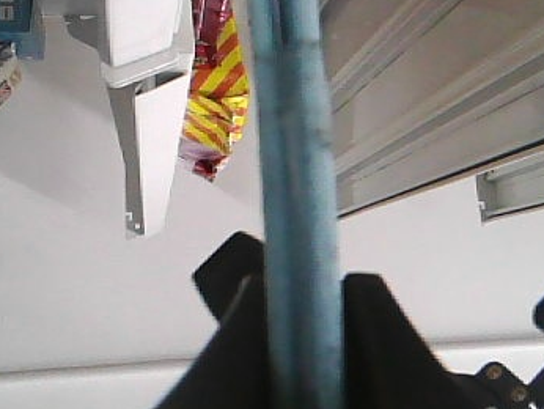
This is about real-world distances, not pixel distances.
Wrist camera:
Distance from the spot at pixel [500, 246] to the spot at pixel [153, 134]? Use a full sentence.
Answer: The vector from the spot at pixel [153, 134] to the spot at pixel [500, 246] has a length of 1.06 m.
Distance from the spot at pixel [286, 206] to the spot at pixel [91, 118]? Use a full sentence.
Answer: The vector from the spot at pixel [91, 118] to the spot at pixel [286, 206] has a length of 1.34 m.
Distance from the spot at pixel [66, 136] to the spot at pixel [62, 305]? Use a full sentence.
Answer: The vector from the spot at pixel [62, 305] to the spot at pixel [66, 136] has a length of 0.29 m.
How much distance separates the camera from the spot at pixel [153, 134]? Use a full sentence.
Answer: The range from the camera to the spot at pixel [153, 134] is 0.47 m.
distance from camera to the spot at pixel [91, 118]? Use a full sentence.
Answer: Measured from the camera, the spot at pixel [91, 118] is 1.39 m away.
